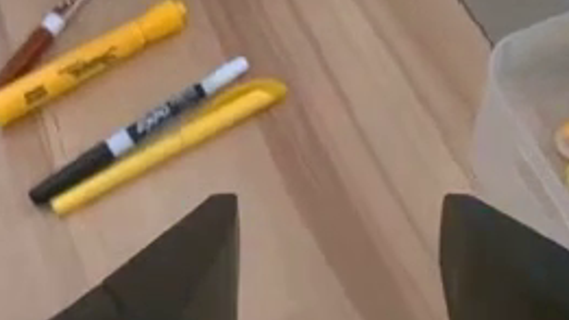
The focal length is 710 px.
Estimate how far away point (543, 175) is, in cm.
29.5
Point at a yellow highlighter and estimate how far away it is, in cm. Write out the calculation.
Location: (253, 96)
Edges: (50, 205), (277, 83)
Apparent size = √((277 - 50)² + (205 - 83)²) = 258 px
Real size ≈ 13.5 cm
Distance from the camera = focal length × real size / apparent size = 710 × 13.5 / 258 = 37.2 cm
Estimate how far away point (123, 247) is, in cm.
35.6
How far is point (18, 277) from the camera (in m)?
0.349
